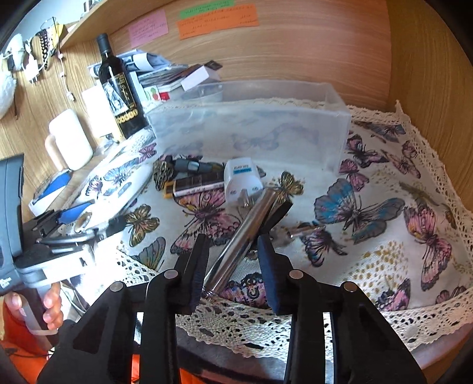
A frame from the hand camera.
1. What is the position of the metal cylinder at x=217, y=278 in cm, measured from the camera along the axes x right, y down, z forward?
(-1.0, 5.5, 11.3)
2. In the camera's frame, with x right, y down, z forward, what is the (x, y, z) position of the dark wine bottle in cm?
(-25.3, -25.6, 26.6)
